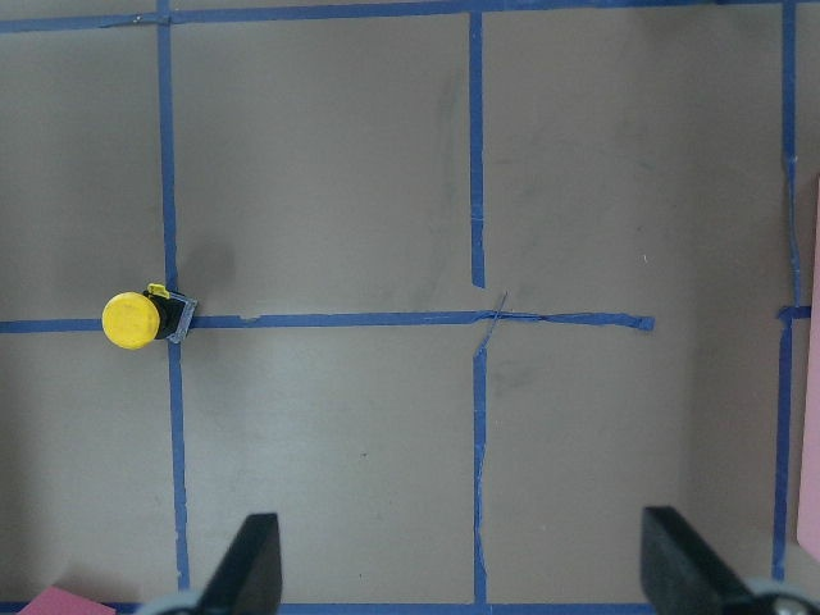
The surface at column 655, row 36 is 0.0 centimetres above the work surface.
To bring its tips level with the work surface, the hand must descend 30.7 centimetres.
